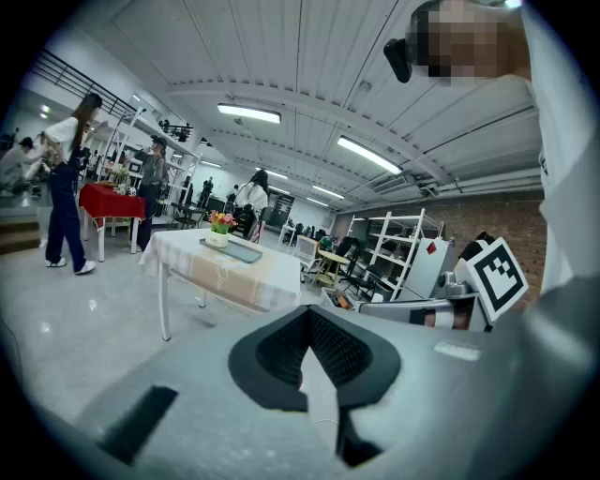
Prompt: Can you tell how far the flower located at <218, 228> is from the camera? Write missing for anything that's not in the picture.
Response: 0.72 m

Prompt: Tell me the distance from the viewpoint to pixel <412, 139>.
Response: 1.59 m

